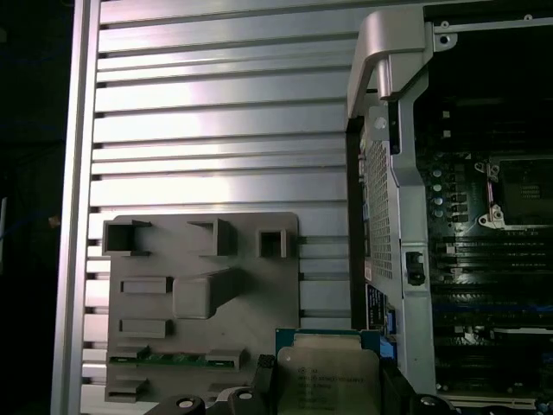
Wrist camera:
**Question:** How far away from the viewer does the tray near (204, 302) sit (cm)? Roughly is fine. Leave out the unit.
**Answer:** 24

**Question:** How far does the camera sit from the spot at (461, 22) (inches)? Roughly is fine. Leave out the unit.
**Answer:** 8

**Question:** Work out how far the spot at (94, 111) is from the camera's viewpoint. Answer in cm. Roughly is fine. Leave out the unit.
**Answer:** 43

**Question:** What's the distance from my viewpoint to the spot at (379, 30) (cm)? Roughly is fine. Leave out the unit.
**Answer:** 22

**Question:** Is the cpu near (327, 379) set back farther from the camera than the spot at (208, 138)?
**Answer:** No.

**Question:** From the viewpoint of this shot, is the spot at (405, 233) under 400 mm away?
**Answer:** Yes.

